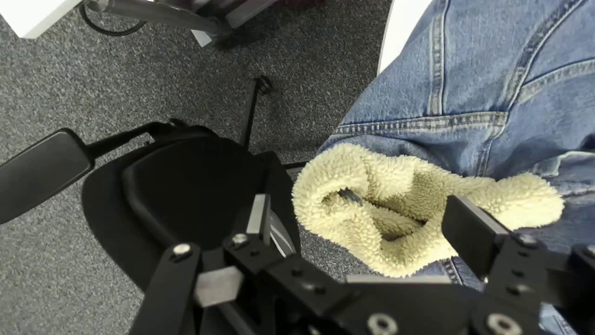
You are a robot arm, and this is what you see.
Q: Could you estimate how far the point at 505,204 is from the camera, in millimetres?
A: 293 mm
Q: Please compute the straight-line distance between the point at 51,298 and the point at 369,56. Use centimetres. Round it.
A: 188 cm
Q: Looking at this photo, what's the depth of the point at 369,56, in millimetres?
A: 1084 mm
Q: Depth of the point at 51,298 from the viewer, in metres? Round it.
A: 1.60 m
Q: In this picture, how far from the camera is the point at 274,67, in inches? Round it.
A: 44 in
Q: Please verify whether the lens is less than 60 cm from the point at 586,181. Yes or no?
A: yes
